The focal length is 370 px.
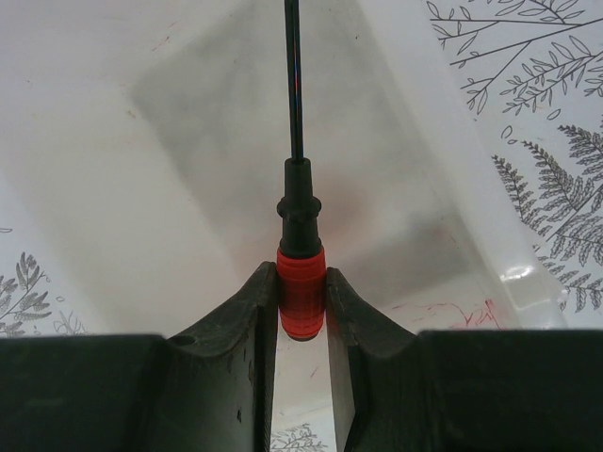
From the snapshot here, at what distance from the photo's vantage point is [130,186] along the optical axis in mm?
182

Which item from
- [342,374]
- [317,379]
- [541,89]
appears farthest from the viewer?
[317,379]

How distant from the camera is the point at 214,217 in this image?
0.18m

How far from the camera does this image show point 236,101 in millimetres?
158

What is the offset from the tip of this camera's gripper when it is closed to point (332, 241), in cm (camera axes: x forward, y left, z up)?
(2.1, -1.5, 1.2)

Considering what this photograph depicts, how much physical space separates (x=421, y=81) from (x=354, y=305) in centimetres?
9.6

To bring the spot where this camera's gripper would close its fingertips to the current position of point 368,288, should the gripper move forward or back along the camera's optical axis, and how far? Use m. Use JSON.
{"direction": "forward", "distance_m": 0.024}

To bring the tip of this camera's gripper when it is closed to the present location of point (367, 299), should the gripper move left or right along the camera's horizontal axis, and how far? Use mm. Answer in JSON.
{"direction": "right", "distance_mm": 32}

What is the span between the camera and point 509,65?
0.447 ft

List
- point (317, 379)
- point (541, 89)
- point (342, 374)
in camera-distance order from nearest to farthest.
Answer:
1. point (342, 374)
2. point (541, 89)
3. point (317, 379)

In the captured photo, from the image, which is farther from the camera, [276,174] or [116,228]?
[116,228]

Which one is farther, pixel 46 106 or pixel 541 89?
pixel 46 106

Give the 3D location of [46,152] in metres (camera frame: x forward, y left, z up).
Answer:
(0.186, 0.128, 0.038)

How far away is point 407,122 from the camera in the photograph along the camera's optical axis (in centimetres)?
14.9

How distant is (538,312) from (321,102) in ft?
0.43

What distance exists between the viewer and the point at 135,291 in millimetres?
202

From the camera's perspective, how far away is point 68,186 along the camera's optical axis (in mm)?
190

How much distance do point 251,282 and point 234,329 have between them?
39 millimetres

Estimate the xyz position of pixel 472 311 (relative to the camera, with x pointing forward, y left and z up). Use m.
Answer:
(0.168, -0.080, -0.039)

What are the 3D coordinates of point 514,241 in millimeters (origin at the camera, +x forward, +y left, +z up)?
(155, -92, -6)

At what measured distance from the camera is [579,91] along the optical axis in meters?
0.14

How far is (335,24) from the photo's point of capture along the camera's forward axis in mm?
143

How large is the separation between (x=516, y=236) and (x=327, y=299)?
0.286 ft

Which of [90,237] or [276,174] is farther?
[90,237]

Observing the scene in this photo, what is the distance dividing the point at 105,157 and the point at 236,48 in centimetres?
8.4

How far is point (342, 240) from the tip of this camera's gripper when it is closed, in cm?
3.0
